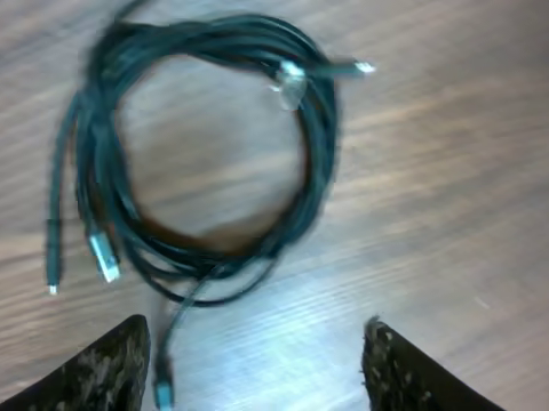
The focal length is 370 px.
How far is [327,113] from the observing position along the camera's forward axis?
0.20m

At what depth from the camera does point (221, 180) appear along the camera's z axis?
20.1 centimetres

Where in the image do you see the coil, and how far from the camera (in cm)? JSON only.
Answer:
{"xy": [204, 148], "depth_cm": 19.5}

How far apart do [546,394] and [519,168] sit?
179 millimetres

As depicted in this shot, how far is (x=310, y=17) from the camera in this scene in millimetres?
190

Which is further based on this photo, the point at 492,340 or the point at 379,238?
the point at 492,340

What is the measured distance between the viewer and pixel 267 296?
22.1cm

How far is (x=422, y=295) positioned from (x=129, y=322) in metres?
0.20

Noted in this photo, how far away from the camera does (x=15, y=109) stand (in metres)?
0.17

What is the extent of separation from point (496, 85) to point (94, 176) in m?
0.23

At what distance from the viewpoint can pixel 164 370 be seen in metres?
0.22

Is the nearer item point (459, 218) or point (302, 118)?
point (302, 118)

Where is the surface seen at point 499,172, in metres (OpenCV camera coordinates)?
(0.138, -0.020, 0.231)

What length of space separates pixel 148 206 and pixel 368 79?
0.450ft

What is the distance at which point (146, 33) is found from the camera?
0.564ft

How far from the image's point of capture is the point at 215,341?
0.728 ft

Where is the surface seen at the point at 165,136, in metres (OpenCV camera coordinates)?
(-0.056, -0.036, 0.190)
